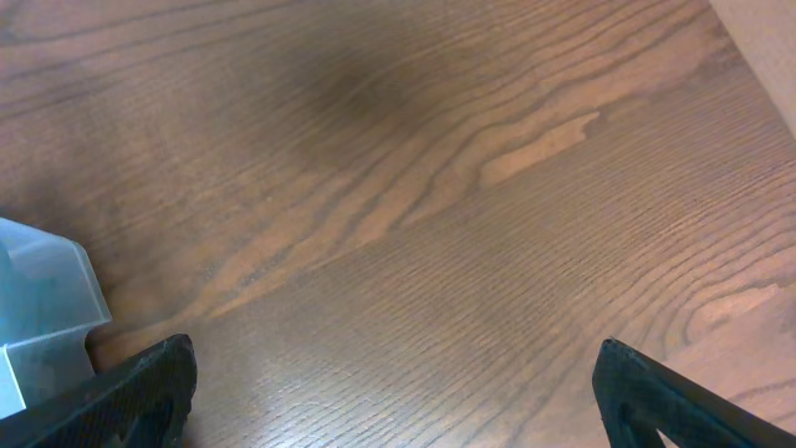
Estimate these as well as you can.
Question: fingers to the container at column 54, row 306 how far
(a) 35.0 centimeters
(b) 24.6 centimeters
Answer: b

